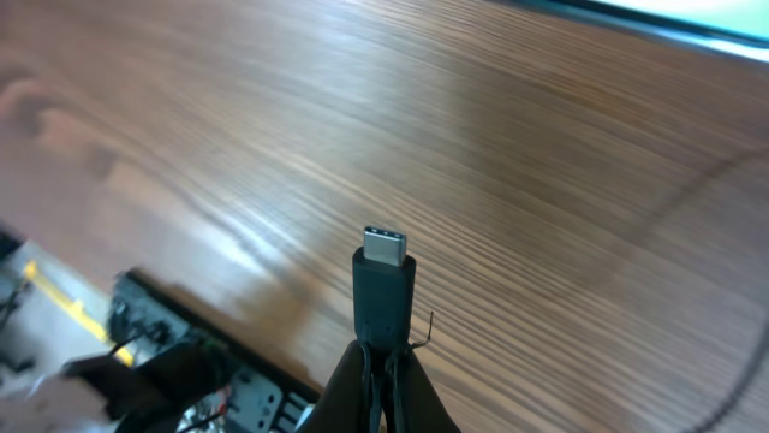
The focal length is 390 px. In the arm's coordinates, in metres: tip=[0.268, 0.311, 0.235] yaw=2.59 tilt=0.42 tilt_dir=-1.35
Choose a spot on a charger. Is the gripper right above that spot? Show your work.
Charger: at (385, 289)
Where the gripper would land: (468, 219)
Error right in the image ≈ 0.006 m (measured parallel to the ground, though from here the point appears left of the landing spot)
Error up in the image ≈ 0.023 m (measured parallel to the ground, though from here the point appears below the landing spot)
Image right, in the arm's axes = (cos(yaw), sin(yaw)) = (cos(2.59), sin(2.59)) = (-0.852, 0.524)
Image up, in the arm's axes = (-sin(yaw), cos(yaw)) = (-0.524, -0.852)
Move = error right × image right + error up × image up = 0.006 × (-0.852, 0.524) + 0.023 × (-0.524, -0.852) = (-0.017, -0.016) m
Goal = tip + move = (0.268, 0.311) + (-0.017, -0.016) = (0.251, 0.295) m
Length of the move = √((-0.017)² + (-0.016)²) = 0.023 m
Lined up (within 0.02 m)? 0.023 ≥ 0.02, so no
